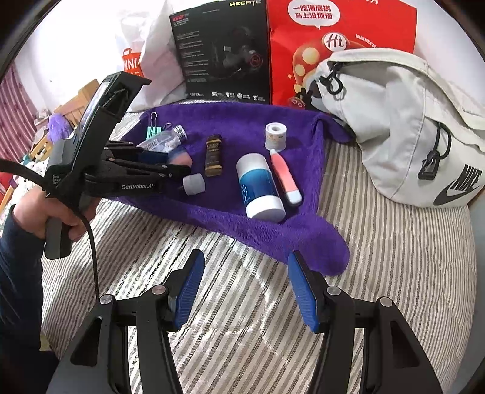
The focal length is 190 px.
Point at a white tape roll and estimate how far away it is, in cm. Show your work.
Location: (275, 141)
Endpoints: (265, 136), (286, 137)
Size in pixels = √((286 - 265)² + (137 - 136)²) = 21 px
True size ≈ 2.7 cm
Depth = focal length · true size / size in pixels = 190 · 2.7 / 21 = 24.4 cm
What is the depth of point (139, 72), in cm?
28.0
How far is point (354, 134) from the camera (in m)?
0.233
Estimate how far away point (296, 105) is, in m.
0.284
